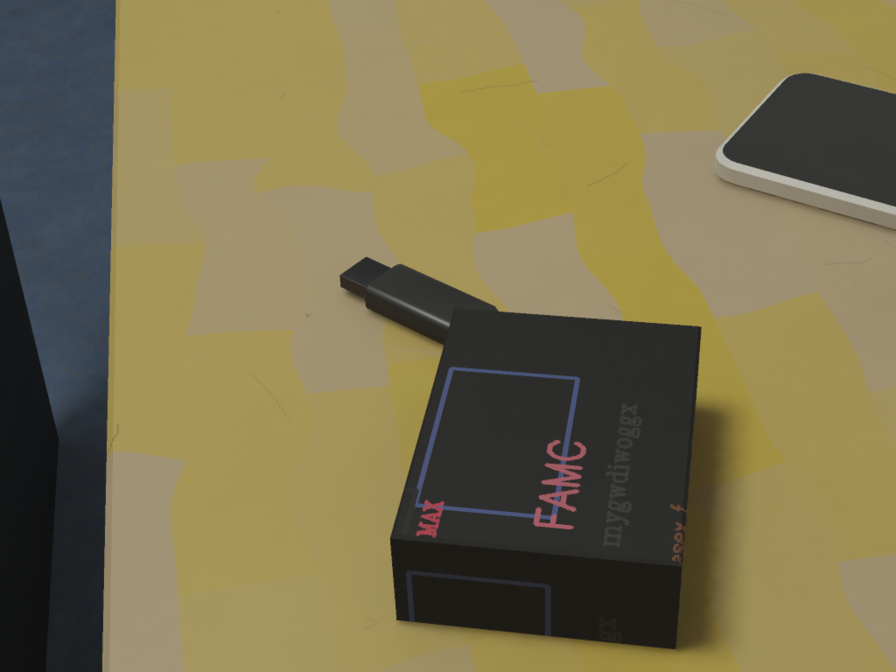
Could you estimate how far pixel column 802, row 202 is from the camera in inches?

20.1 inches.

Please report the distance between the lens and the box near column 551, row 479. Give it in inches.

14.8 inches.

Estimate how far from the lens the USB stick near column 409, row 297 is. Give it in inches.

18.4 inches.

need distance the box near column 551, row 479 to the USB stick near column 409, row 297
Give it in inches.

4.2 inches.

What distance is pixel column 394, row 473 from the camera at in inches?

16.6 inches.

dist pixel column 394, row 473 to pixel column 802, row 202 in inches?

6.7 inches.

